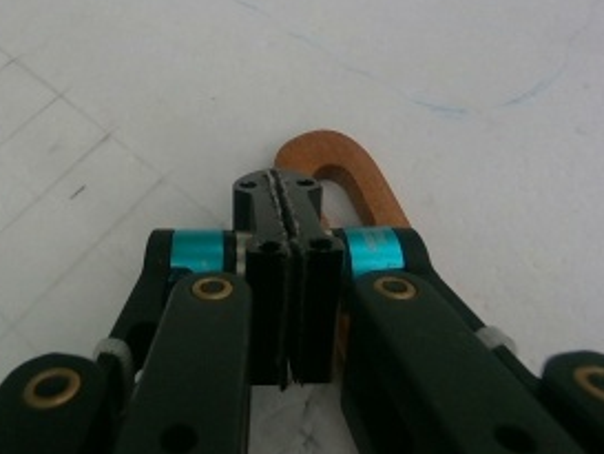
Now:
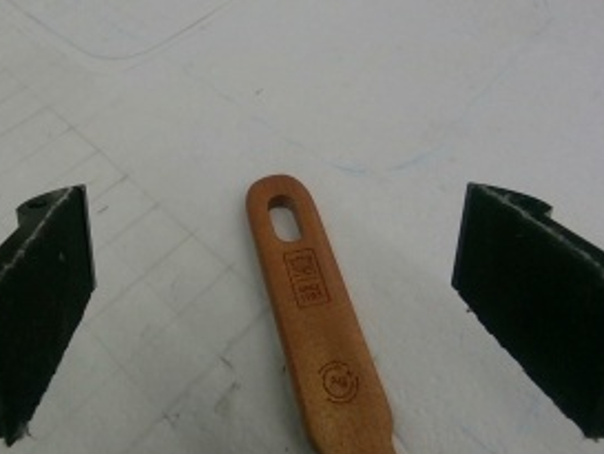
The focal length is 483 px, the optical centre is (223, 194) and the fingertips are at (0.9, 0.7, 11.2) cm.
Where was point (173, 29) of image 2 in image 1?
out of view
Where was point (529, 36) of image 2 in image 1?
out of view
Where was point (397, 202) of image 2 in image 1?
[520, 156]
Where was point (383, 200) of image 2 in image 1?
[500, 153]
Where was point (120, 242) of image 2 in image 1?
[108, 246]
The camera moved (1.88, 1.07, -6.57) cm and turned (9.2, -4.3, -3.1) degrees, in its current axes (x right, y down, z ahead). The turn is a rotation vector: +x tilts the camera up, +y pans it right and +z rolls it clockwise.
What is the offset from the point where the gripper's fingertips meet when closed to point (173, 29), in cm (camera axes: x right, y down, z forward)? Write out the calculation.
In image 1: out of view, so can't triangulate
Depth by eye ≈ 24.8 cm
Right of the camera = (x - centre x) · depth / focal length = (173 - 223) · 24.8 / 483 = -2.6 cm
Down from the camera = (y - centre y) · depth / focal length = (29 - 194) · 24.8 / 483 = -8.5 cm
Offset = (right, down, depth) - fingertips = (-2.6, -8.5, 24.8) - (0.9, 0.7, 11.2) = (-3.5, -9.2, 13.6) cm
Between the fingers? no
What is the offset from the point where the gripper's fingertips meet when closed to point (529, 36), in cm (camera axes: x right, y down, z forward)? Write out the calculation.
In image 1: out of view, so can't triangulate
Depth by eye ≈ 23.4 cm
Right of the camera ≈ 15.0 cm
Down from the camera ≈ -7.7 cm
Offset = (right, down, depth) - fingertips = (15.0, -7.7, 23.4) - (0.9, 0.7, 11.2) = (14.1, -8.4, 12.2) cm
Between the fingers? no
